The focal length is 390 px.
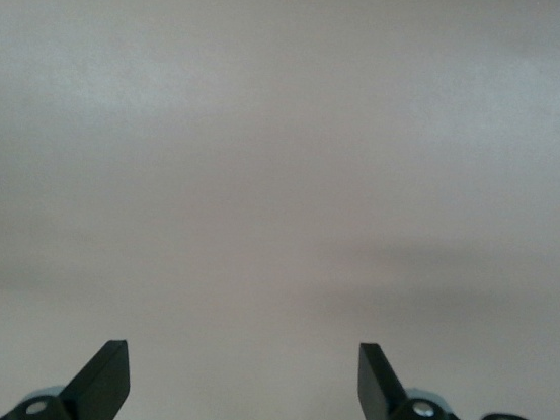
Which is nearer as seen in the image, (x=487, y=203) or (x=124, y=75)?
(x=124, y=75)

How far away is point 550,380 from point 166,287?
638mm

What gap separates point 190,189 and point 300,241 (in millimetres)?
182

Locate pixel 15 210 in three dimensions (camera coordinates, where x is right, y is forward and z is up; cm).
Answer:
(-40.1, 58.3, 0.0)

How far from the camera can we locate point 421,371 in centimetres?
63.4

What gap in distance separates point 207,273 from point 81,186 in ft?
0.752

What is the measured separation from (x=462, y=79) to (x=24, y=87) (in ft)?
2.079

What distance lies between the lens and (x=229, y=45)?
0.554 meters

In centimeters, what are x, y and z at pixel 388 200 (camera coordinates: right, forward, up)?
(16.3, 59.2, 1.4)

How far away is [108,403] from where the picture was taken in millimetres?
131

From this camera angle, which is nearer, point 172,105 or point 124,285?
point 172,105

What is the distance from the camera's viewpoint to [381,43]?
0.557 metres

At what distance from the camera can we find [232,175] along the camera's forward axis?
0.581 m

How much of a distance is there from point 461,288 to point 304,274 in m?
0.248

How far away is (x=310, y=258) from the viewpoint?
0.603 meters

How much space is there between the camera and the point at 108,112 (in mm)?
565

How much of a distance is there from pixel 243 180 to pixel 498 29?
42.4 centimetres

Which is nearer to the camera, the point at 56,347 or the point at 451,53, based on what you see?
the point at 451,53

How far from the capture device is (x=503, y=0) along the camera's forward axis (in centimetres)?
55.2

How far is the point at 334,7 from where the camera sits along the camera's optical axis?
54.9 cm

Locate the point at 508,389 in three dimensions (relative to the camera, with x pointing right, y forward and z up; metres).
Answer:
(0.375, 0.642, -0.294)
